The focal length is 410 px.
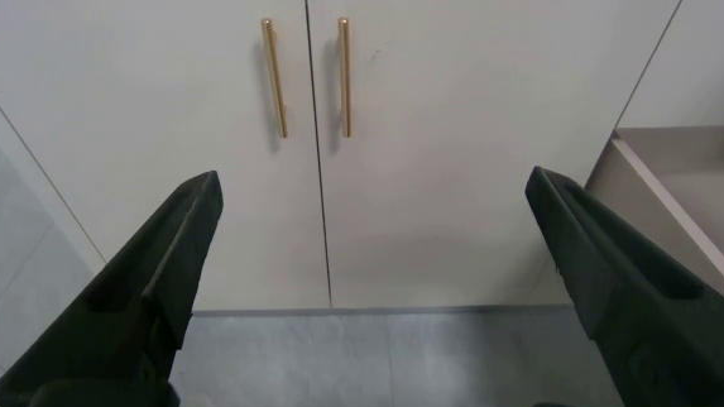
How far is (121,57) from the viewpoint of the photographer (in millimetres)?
456

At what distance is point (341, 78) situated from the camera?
47.1cm

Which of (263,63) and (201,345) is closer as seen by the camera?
(263,63)

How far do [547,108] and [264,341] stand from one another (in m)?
0.712

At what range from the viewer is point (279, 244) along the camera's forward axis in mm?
702

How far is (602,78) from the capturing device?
1.711 ft

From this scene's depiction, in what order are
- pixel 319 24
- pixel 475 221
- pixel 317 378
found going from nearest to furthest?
1. pixel 319 24
2. pixel 475 221
3. pixel 317 378

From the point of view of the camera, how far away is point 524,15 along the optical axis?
45.7 cm

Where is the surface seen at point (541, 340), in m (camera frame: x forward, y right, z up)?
(0.925, 0.393, -0.302)

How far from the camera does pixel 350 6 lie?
0.436 m

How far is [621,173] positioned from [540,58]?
23.3 centimetres

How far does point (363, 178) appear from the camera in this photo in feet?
2.003

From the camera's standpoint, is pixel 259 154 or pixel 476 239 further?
pixel 476 239

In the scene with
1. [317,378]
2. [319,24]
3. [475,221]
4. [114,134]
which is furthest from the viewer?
[317,378]

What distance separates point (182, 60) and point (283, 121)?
0.434 feet

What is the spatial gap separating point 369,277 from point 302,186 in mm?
259

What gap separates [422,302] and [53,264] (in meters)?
0.658

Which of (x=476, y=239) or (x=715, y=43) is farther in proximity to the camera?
(x=476, y=239)

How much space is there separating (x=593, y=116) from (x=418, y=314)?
57.2cm

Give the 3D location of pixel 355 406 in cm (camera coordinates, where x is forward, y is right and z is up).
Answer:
(80.8, -1.4, -39.6)

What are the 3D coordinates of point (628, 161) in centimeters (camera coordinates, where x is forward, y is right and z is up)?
(58.9, 37.1, 5.9)

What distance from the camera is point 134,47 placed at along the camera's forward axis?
0.450 meters

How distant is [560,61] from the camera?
0.500 meters
